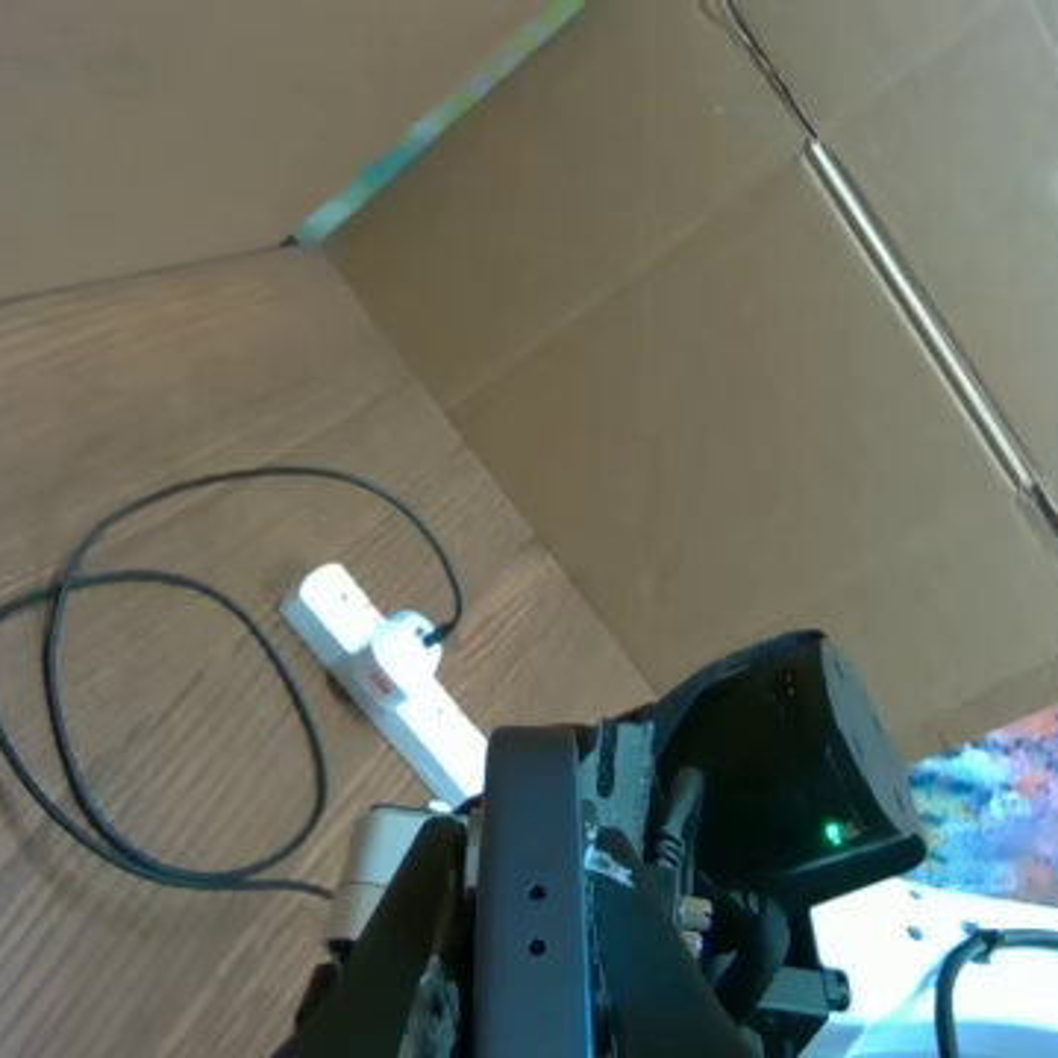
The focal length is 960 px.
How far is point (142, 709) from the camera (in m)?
0.527
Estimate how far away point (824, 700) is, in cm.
24.4
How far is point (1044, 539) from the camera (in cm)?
91.1
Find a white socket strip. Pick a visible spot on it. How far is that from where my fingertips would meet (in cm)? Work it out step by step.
Where the fingertips would meet: at (530, 868), depth ≈ 9.5 cm
White socket strip: at (380, 659), depth ≈ 64.0 cm
Forward = object depth - fingertip depth = 64.0 - 9.5 = 54.5 cm
Right of the fingertips ≈ -10.6 cm
Down from the fingertips ≈ 5.2 cm
Total distance = √(forward² + right² + down²) = √(54.5² + (-10.6)² + 5.2²) = 55.8 cm
